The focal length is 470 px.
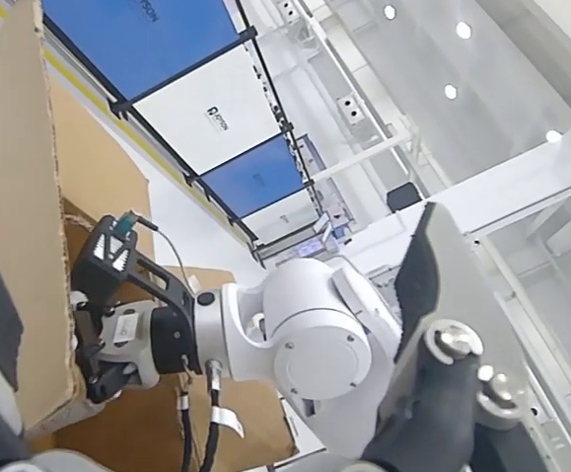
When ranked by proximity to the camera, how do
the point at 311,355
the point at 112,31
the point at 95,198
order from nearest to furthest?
the point at 311,355, the point at 95,198, the point at 112,31

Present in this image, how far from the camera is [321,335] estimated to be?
365 mm

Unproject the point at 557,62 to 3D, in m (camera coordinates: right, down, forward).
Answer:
(3.880, -2.489, 7.185)

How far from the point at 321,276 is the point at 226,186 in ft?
14.286

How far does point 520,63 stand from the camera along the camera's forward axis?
7.637m

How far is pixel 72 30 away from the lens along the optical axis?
245.2 centimetres

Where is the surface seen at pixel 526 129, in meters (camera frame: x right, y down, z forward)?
(3.630, -1.632, 7.733)

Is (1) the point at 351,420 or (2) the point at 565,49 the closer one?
(1) the point at 351,420

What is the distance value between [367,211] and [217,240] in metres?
4.351

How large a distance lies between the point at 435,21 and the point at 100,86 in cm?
684.0

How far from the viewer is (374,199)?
8.404 m

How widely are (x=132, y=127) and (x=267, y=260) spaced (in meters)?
3.393

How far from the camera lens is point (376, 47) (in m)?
8.769

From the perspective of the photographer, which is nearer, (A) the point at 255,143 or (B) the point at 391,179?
(A) the point at 255,143

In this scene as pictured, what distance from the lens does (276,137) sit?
14.066 feet

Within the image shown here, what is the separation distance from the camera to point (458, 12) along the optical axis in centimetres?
784.8

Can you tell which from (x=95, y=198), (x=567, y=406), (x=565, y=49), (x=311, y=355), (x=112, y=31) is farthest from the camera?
(x=567, y=406)

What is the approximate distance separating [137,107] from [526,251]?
24.307 ft

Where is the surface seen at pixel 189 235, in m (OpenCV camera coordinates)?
(-0.735, 0.000, 3.652)

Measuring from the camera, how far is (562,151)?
686.6cm

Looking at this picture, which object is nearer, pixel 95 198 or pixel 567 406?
pixel 95 198

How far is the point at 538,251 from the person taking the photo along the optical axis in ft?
28.167

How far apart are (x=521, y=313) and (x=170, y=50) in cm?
734.7
